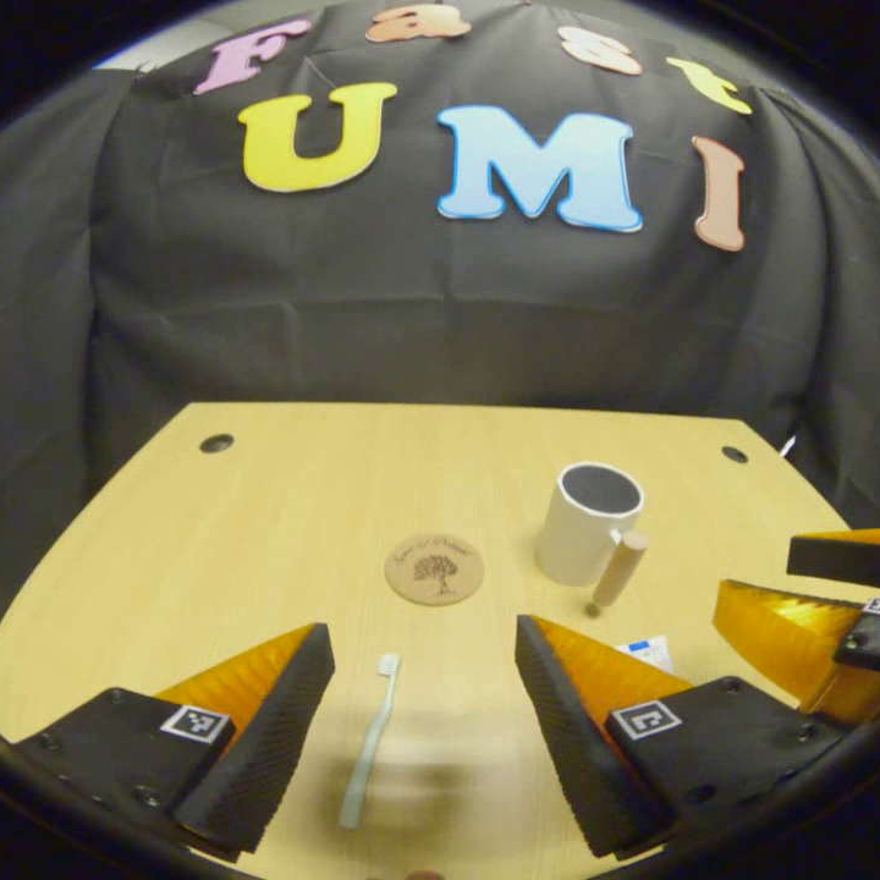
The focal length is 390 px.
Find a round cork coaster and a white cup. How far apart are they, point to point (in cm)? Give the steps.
Round cork coaster: at (432, 564), depth: about 40.1 cm
White cup: at (584, 542), depth: about 34.0 cm
Difference in the image plane: about 15.0 cm
Depth difference = 40.1 - 34.0 = 6.1 cm
Straight-line distance = sqrt(difference in the image plane^2 + depth difference^2) = sqrt(15.0^2 + 6.1^2) = 16.2 cm
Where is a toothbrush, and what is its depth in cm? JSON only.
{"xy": [389, 658], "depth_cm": 29.7}
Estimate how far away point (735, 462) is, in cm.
59.2
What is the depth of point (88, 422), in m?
0.807
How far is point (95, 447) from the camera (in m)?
0.847
